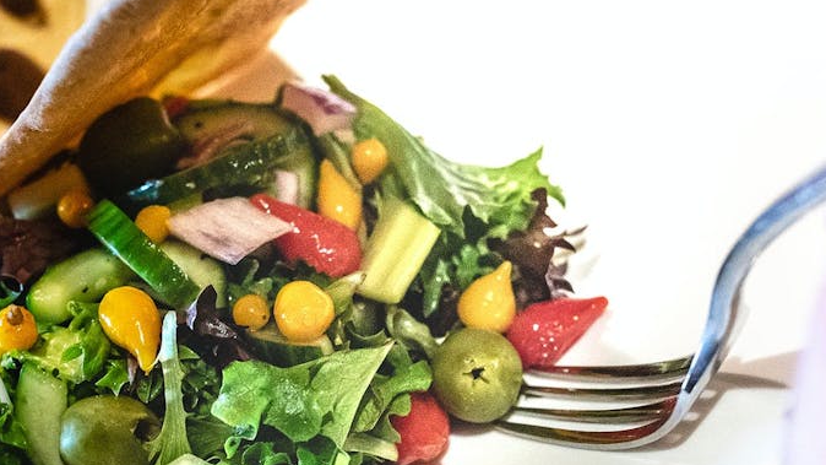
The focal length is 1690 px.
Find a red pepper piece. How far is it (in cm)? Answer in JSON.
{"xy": [314, 238], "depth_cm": 41.6}
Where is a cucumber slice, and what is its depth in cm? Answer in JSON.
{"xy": [228, 172], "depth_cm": 42.3}
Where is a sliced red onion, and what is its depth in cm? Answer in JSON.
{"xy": [227, 227], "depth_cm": 41.0}
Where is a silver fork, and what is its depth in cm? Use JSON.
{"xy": [683, 379], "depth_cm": 36.0}
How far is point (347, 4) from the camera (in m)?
0.456
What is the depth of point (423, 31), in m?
0.447
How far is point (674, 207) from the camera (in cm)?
39.6
